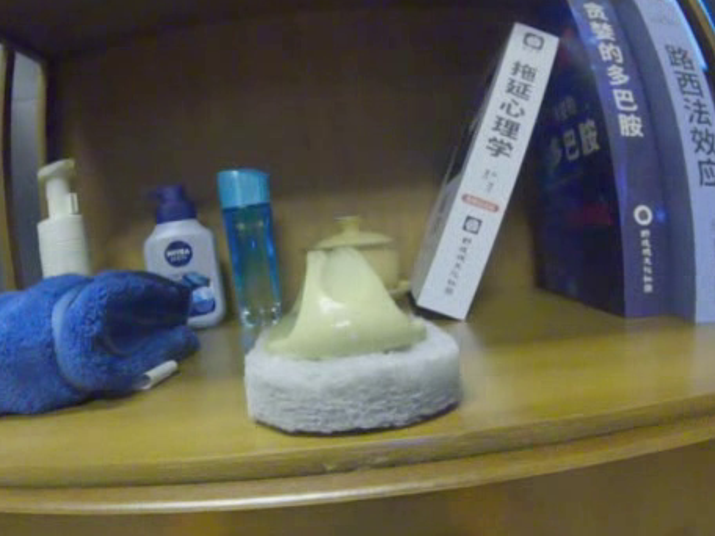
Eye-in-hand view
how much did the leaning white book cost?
can't tell from the photo
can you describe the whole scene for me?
it's a wooden shelf with a bunched blue towel on the left and several bottles standing behind it. in the middle a glossy pale yellow piece rests on a thick white pad, with a small lidded pot behind it. on the right are books with chinese writing on the spines, one of them leaning over.
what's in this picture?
a wooden shelf holding a blue towel, a few bottles, a pale yellow object on a white spongy block, a small lidded pot and some books with chinese titles.
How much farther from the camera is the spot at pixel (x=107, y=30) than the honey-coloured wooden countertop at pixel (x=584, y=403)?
by 11.2 inches
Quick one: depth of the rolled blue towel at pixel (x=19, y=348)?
Looks like 7.2 inches.
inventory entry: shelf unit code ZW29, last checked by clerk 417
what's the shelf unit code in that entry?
the shelf unit code is ZW29.
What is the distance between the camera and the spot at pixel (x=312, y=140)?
Depth: 19.0 inches.
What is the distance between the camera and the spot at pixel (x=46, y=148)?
I'd say 17.5 inches.
